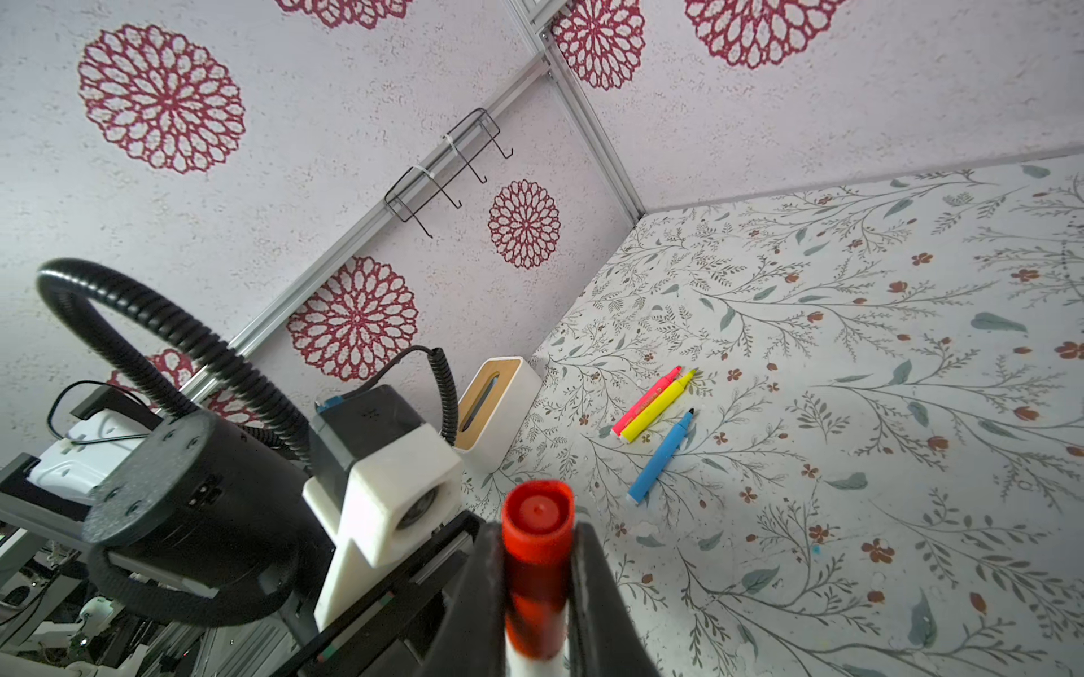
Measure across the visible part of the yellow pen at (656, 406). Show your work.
Physical size ≈ 12.0 cm
Opposite edges: (624, 439), (695, 370)
Apparent size = √((695 − 624)² + (439 − 370)²) = 99 px
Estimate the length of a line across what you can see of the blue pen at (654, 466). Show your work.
Physical size ≈ 11.7 cm
Opposite edges: (631, 500), (693, 412)
Apparent size = √((693 − 631)² + (500 − 412)²) = 108 px
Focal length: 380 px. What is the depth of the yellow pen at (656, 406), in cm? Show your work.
Distance = focal length × physical size ÷ apparent size = 380 × 12.0 ÷ 99 = 46.1 cm
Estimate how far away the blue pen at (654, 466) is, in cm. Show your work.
Distance = focal length × physical size ÷ apparent size = 380 × 11.7 ÷ 108 = 41.2 cm
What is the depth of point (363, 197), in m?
0.64
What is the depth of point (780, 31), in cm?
49.4
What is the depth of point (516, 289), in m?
0.81
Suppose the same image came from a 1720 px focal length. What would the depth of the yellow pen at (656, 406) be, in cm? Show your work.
Distance = focal length × physical size ÷ apparent size = 1720 × 12.0 ÷ 99 = 208.5 cm
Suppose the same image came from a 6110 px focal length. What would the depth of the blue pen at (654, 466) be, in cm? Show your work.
Distance = focal length × physical size ÷ apparent size = 6110 × 11.7 ÷ 108 = 661.9 cm
